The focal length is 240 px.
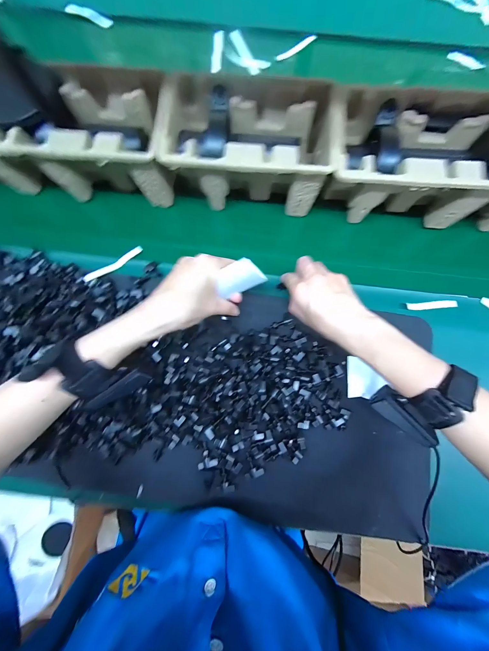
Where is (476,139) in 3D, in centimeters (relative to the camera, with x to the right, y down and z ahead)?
(31.7, -25.3, 33.4)

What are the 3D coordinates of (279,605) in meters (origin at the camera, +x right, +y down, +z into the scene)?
(0.028, 0.224, 0.192)

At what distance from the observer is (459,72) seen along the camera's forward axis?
0.466 m

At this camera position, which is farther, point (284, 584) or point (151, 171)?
point (151, 171)

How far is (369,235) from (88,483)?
0.588 meters

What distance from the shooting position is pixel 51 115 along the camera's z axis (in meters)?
0.308

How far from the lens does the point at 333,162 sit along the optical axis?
307 millimetres

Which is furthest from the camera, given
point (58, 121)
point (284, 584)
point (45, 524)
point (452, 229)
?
point (45, 524)

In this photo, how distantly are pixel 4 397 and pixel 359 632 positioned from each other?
13.46 inches

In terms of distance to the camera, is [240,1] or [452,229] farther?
[240,1]

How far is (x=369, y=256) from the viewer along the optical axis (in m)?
0.464

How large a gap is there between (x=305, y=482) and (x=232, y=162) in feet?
1.405

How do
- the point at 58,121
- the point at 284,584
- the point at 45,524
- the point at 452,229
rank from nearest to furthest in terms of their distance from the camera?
1. the point at 284,584
2. the point at 58,121
3. the point at 452,229
4. the point at 45,524

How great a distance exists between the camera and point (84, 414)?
12.82 inches

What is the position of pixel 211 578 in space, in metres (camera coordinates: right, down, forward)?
(-0.030, 0.232, 0.221)

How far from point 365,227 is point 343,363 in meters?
0.250

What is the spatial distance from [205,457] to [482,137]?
56.9cm

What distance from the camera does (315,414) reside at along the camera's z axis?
0.334m

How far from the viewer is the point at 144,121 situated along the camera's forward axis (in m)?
0.345

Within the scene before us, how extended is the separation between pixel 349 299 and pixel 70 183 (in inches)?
17.47

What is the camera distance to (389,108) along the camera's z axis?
327 mm

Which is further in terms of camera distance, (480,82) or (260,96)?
(480,82)

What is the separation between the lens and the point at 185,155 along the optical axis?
0.306 meters
